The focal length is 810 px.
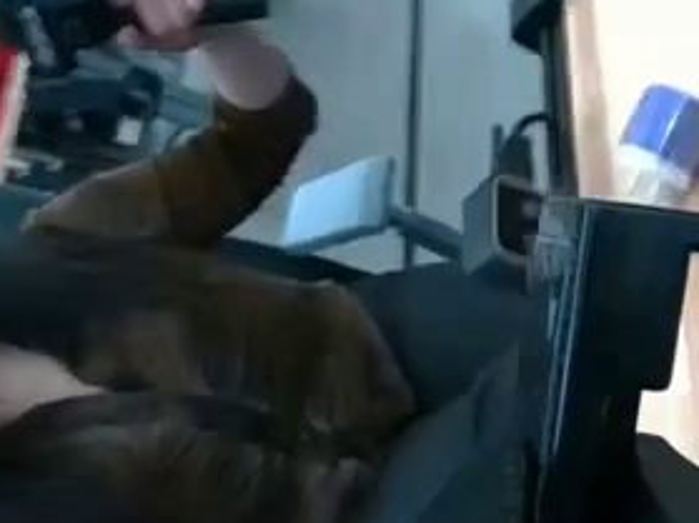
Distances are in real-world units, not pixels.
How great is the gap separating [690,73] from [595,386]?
0.31 m

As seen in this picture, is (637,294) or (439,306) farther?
(439,306)

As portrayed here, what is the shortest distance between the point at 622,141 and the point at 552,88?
11.9 centimetres

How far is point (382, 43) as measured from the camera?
2.81 m

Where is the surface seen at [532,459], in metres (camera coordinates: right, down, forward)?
(0.022, 0.023, 0.094)

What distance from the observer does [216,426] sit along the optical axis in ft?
2.69

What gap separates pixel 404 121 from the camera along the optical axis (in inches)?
98.38

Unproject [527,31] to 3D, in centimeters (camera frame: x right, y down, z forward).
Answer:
(10.6, -13.6, 48.3)

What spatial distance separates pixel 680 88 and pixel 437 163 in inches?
75.19

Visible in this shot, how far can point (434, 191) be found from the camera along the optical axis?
2.23 meters

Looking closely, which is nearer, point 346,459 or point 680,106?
point 680,106

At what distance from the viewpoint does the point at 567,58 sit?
0.44 metres

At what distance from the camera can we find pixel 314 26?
3499 millimetres

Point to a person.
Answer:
(149, 399)

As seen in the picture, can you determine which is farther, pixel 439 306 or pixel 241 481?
pixel 439 306

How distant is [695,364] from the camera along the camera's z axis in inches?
11.90

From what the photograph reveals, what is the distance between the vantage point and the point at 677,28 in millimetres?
366

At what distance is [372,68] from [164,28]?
2.25 metres
